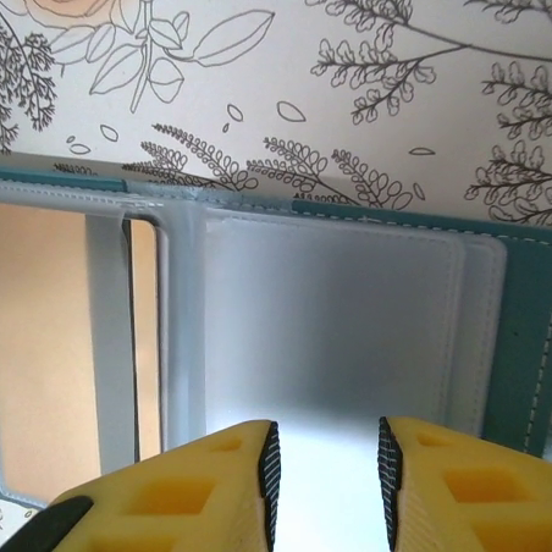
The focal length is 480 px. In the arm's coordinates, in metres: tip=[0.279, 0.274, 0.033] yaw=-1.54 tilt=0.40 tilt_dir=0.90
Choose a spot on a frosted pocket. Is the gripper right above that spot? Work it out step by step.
Frosted pocket: at (332, 309)
Going straight down, the gripper lands at: (349, 405)
Gap right in the image ≈ -0.003 m
Gap up in the image ≈ 0.023 m
Image right, in the arm's axes = (cos(yaw), sin(yaw)) = (cos(-1.54), sin(-1.54)) = (0.031, -1.000)
Image up, in the arm's axes = (-sin(yaw), cos(yaw)) = (1.000, 0.031)
Move = gap right × image right + gap up × image up = -0.003 × (0.031, -1.000) + 0.023 × (1.000, 0.031) = (0.023, 0.004) m
Goal = tip + move = (0.279, 0.274) + (0.023, 0.004) = (0.302, 0.278) m
Distance to move = √(0.023² + 0.004²) = 0.023 m
Lined up (within 0.02 m)? 0.023 ≥ 0.02, so no
